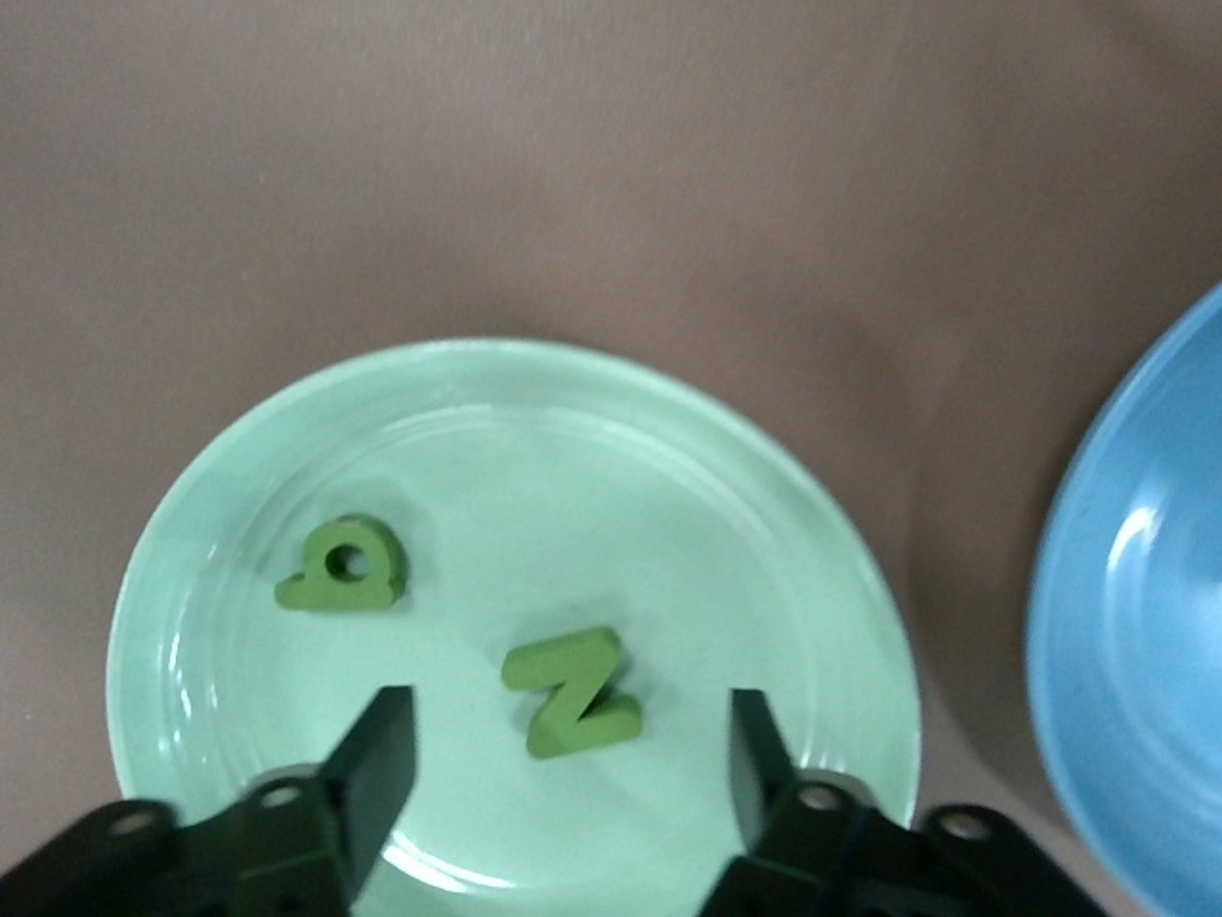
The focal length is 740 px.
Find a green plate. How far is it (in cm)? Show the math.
Position in the image: (562, 488)
Opposite edges: (113, 628), (902, 628)
Apparent size = 902 - 113 = 789 px
Physical size ≈ 18.5 cm
Depth = focal length × physical size / apparent size = 740 × 18.5 / 789 = 17.4 cm
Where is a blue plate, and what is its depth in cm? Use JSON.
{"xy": [1127, 600], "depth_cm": 18.0}
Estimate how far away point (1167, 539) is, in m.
0.18
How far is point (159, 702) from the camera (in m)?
0.19
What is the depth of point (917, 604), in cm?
19.3
